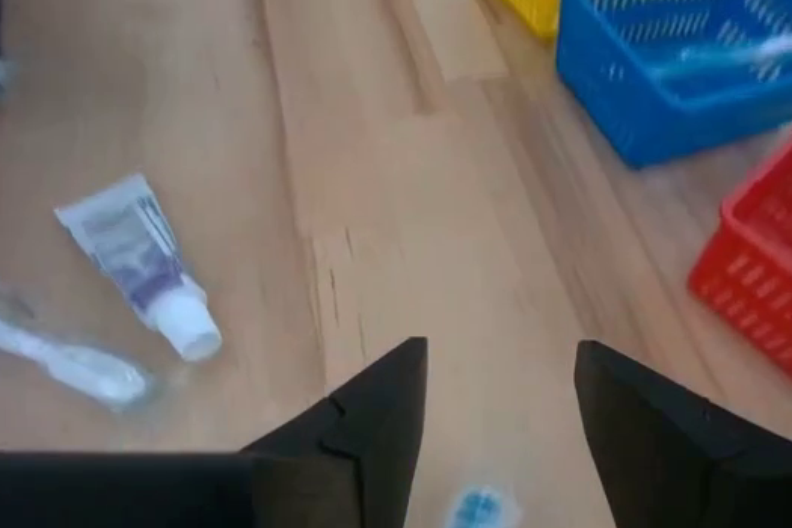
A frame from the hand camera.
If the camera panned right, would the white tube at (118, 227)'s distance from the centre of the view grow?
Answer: yes
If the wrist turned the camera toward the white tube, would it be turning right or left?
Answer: left
